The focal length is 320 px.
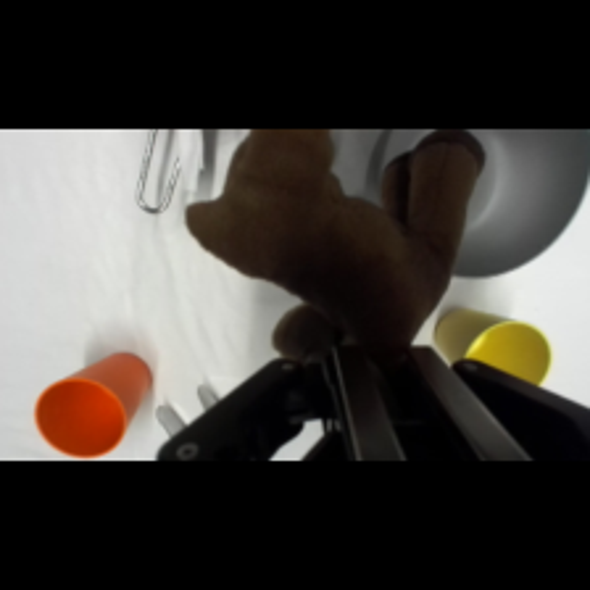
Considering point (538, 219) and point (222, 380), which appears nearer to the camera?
point (538, 219)

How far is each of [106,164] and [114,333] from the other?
0.573ft

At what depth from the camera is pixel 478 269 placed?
0.29 m

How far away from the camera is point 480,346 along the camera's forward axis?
0.35 m

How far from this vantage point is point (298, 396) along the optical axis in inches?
4.23

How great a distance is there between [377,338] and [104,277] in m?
0.32

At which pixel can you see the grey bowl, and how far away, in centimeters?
(520, 212), 30.5 centimeters

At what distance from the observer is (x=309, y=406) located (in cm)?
10.8

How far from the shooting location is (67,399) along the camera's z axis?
319 mm

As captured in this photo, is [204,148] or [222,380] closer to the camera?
[204,148]

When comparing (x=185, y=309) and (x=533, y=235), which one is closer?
(x=533, y=235)

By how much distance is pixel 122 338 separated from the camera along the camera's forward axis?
353mm

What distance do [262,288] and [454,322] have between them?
0.669ft

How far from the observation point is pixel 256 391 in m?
0.10

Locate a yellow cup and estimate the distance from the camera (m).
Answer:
(507, 351), 0.327 m

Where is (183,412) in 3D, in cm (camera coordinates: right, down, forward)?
(-13.3, 13.4, 37.5)

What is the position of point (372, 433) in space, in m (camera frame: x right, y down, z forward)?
(0.018, 0.032, 0.075)

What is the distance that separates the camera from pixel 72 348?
35.4cm

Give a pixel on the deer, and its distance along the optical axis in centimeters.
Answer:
[330, 243], 12.1 centimeters

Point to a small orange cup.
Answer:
(90,409)

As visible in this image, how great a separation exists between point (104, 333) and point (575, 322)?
530 mm
